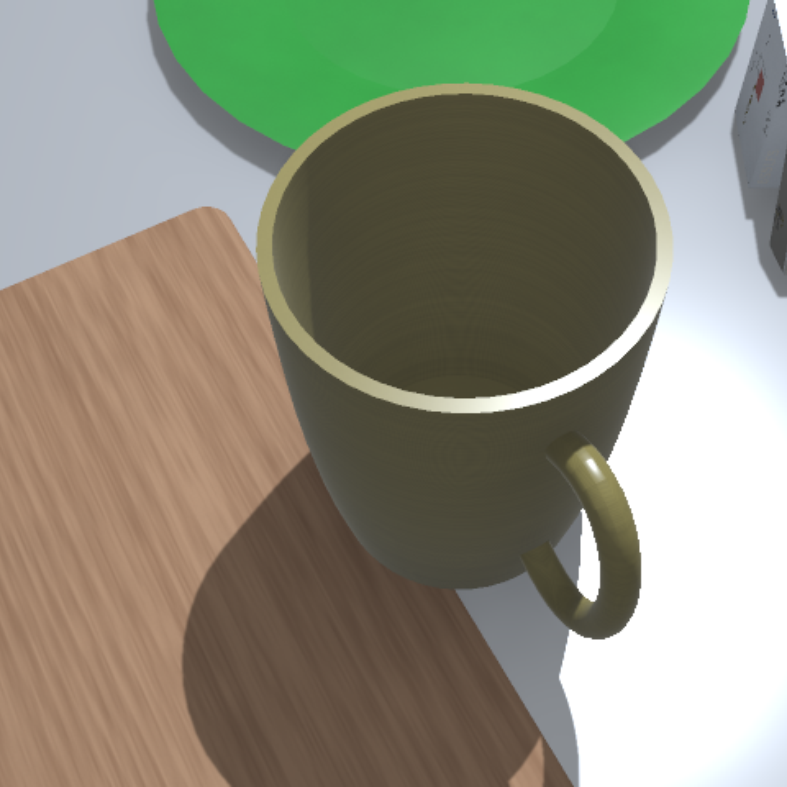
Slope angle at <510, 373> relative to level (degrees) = 81°
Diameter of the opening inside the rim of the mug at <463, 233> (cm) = 9.1 cm
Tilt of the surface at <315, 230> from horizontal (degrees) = 89°
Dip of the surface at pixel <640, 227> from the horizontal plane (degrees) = 90°
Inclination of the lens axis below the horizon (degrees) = 59°
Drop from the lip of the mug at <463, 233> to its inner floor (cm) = 12.4 cm
